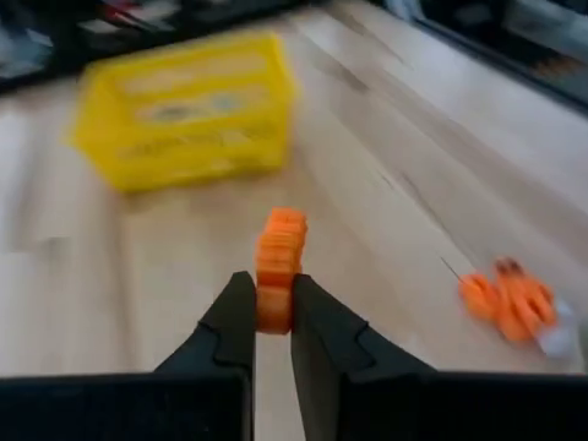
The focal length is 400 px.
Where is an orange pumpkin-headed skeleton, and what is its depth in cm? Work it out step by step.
Pixel: (511, 301)
Opposite edges: (491, 321), (529, 275)
Span in pixels = sqrt((529 - 491)**2 + (321 - 275)**2) = 60 px
Actual span ~ 2.5 cm
Distance from the camera = focal length * actual span / span in pixels = 400 * 2.5 / 60 = 16.7 cm
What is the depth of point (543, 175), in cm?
23.5
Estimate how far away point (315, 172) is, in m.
0.273
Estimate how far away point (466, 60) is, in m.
0.342
